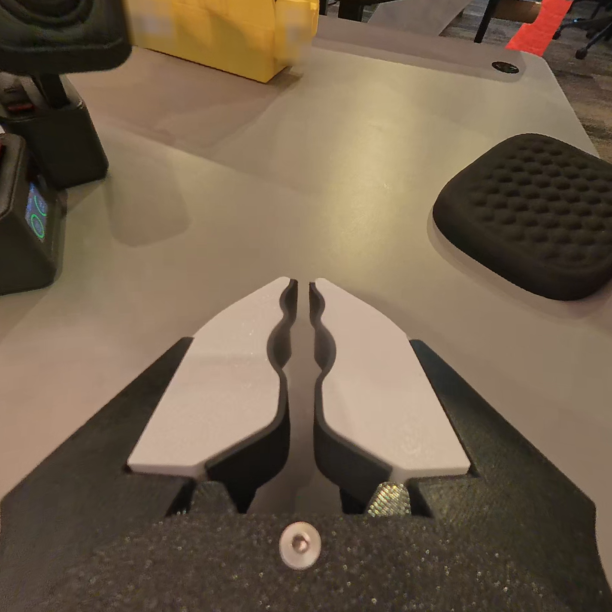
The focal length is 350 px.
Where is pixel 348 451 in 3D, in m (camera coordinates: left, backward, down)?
(-0.008, -0.067, 0.028)

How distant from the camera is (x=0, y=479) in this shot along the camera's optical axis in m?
0.139

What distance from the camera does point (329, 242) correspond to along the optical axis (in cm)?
23.8

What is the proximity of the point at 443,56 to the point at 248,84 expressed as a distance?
27.9cm

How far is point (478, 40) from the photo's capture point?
1.290 metres

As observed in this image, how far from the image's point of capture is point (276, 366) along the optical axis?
102mm

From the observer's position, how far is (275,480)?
5.87 inches

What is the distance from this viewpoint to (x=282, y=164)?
284 millimetres

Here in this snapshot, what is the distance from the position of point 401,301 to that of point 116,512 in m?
0.185

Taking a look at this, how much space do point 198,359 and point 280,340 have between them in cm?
2.3

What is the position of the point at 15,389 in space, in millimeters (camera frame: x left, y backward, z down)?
(135, -161, 39)

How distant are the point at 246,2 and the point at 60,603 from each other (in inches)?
15.96

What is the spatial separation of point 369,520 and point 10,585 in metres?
0.051

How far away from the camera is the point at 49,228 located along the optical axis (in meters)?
0.197

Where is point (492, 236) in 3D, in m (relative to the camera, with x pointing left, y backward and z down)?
(-0.124, -0.230, -0.047)

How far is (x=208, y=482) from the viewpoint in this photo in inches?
2.43

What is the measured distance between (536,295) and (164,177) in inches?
10.81

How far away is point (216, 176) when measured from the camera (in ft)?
0.875
